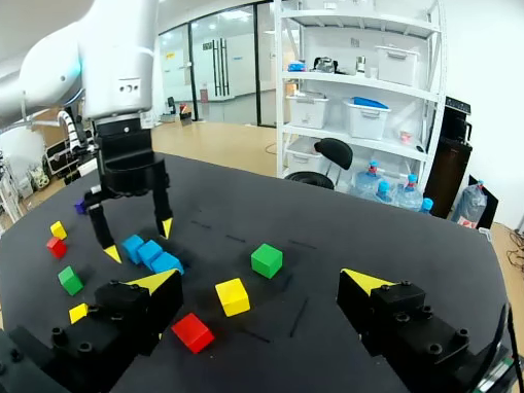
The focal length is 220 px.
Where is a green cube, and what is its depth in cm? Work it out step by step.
Pixel: (267, 257)
Opposite edges: (253, 253), (279, 268)
Apparent span = √((279 - 253)² + (268 - 253)²) = 30 px
Physical span ≈ 3.9 cm
Depth = focal length × physical span / apparent span = 220 × 3.9 / 30 = 28.6 cm
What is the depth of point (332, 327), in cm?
20.9
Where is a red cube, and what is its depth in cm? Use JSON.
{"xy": [189, 329], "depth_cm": 18.1}
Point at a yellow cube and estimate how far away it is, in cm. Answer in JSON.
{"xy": [233, 295], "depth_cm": 22.0}
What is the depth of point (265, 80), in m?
3.13
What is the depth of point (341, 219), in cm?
37.7
